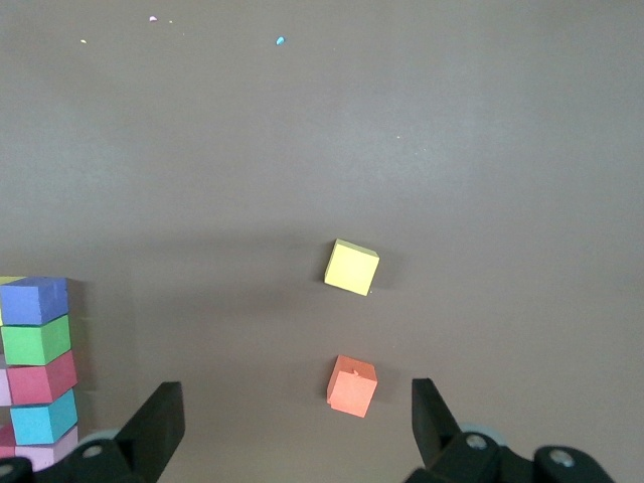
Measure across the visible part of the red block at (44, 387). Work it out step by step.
Actual span ≈ 5.9 cm
Endpoints: (39, 367), (49, 403)
Span in pixels = sqrt((49 - 39)^2 + (403 - 367)^2) = 37 px
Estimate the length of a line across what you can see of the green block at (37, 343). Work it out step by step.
Actual span ≈ 5.8 cm
Endpoints: (34, 326), (41, 364)
Span in pixels = sqrt((41 - 34)^2 + (364 - 326)^2) = 39 px
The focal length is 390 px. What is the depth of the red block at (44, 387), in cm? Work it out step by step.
Distance from the camera = focal length * actual span / span in pixels = 390 * 5.9 / 37 = 62.2 cm
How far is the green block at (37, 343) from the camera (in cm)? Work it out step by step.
Distance from the camera = focal length * actual span / span in pixels = 390 * 5.8 / 39 = 58.0 cm
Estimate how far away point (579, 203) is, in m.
0.584
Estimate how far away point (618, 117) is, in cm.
56.4
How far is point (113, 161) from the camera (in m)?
0.589
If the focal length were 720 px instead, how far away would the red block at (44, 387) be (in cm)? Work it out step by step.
Distance from the camera = focal length * actual span / span in pixels = 720 * 5.9 / 37 = 114.8 cm
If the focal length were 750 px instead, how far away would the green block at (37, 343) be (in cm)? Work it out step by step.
Distance from the camera = focal length * actual span / span in pixels = 750 * 5.8 / 39 = 111.5 cm
